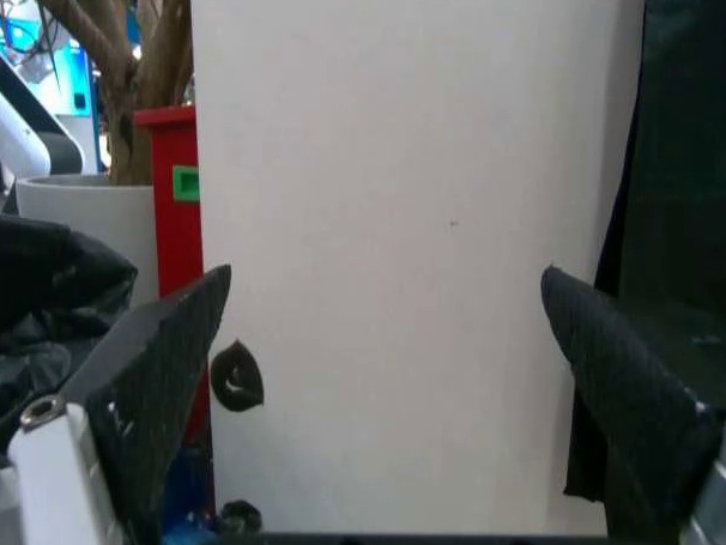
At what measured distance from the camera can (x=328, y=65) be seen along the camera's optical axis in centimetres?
37.8

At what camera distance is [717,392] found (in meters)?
0.073

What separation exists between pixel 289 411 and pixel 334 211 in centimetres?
18.5

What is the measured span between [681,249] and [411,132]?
0.232 meters

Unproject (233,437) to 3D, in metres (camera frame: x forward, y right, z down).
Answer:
(0.471, -0.159, 0.152)

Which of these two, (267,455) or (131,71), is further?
(131,71)

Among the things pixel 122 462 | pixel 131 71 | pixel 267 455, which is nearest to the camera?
pixel 122 462

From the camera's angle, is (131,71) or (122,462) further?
(131,71)

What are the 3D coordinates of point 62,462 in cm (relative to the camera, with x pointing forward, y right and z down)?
(6.2, -4.9, 2.3)

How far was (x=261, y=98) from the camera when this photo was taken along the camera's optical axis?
15.54 inches

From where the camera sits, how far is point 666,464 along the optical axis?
7.8 centimetres

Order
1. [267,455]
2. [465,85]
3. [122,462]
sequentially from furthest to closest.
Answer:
[267,455] → [465,85] → [122,462]

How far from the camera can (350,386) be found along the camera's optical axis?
432 millimetres

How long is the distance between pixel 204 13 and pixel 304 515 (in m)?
0.437

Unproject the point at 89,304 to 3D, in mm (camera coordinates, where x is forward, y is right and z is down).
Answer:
(392, -283, 25)

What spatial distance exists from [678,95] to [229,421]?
1.621 ft

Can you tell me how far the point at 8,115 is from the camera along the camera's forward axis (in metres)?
1.307

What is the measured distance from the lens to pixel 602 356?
97 millimetres

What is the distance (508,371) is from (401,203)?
0.556 feet

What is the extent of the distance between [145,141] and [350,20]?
60.7 centimetres

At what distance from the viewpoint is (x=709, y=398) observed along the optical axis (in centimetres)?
7.2

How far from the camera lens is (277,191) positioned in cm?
40.9

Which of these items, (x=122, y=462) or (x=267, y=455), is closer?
(x=122, y=462)
